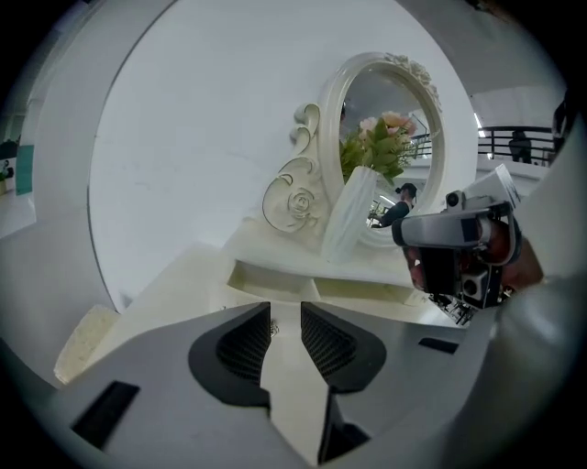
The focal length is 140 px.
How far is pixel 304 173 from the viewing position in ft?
0.994

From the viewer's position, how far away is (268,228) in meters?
0.335

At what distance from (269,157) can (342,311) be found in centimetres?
33.8

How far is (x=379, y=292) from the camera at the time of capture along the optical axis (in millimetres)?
410

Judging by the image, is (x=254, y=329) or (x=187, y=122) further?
(x=187, y=122)

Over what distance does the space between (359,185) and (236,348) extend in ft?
0.963

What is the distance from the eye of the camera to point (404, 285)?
0.327 metres

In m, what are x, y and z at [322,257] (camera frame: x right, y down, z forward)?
(0.068, 0.052, 0.303)

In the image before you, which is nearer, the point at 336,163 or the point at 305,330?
the point at 305,330

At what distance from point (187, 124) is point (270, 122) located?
0.221m

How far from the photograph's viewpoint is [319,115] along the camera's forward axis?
25.2 cm

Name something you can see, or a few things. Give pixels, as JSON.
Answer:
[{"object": "drawer", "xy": [312, 289]}]

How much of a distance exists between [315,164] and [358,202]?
5.21 inches

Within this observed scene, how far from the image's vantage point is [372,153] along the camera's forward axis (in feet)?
0.728

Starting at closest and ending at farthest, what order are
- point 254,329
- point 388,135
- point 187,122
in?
point 254,329
point 388,135
point 187,122

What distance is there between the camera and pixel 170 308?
175 millimetres

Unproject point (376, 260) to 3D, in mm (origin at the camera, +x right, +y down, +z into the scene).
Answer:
(281, 86, 415)

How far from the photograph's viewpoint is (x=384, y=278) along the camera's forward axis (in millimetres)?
305
